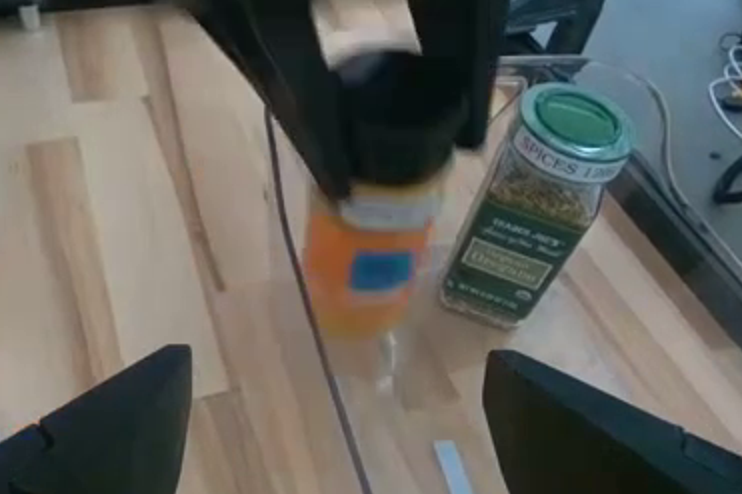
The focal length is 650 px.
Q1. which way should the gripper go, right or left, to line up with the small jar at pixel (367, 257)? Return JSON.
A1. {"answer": "right"}

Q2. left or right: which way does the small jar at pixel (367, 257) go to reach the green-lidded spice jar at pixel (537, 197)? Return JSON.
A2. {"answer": "right"}

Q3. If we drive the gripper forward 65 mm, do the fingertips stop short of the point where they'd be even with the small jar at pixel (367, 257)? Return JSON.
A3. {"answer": true}

